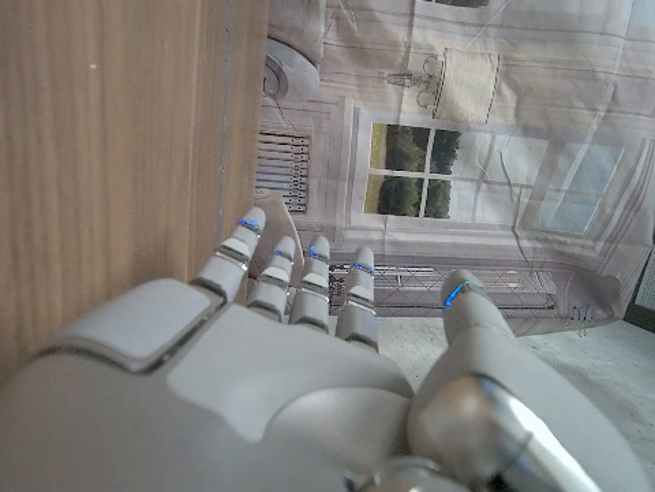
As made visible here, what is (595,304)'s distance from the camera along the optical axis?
0.75 m

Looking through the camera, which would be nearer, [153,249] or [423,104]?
[153,249]

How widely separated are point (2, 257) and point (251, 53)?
0.41 meters

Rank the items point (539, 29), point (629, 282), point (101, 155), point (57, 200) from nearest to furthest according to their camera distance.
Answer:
point (57, 200), point (101, 155), point (539, 29), point (629, 282)

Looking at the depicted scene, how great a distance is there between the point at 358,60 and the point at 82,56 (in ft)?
1.78

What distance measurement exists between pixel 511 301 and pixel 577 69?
1.449 ft

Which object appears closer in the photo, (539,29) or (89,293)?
(89,293)

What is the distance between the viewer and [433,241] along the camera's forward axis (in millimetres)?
665

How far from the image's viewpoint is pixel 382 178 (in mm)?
624

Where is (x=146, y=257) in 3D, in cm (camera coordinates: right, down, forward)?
(-10.5, 0.6, 17.5)

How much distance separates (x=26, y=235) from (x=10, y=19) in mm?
55

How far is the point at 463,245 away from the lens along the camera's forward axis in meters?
0.68

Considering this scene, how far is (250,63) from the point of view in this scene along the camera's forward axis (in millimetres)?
411

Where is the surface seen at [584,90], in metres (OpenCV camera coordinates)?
(0.477, -0.265, 0.577)

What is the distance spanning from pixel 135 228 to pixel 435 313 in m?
0.64

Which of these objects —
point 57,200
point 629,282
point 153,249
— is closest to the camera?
point 57,200

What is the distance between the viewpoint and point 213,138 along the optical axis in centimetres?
28.1

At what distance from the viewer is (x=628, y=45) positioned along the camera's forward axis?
0.56m

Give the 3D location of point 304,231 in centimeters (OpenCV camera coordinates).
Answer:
(-4.7, -2.6, 62.2)

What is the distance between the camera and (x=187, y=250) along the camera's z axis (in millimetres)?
241

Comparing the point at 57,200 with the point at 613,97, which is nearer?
the point at 57,200

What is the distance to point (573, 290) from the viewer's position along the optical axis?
739mm

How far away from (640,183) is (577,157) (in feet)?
0.46
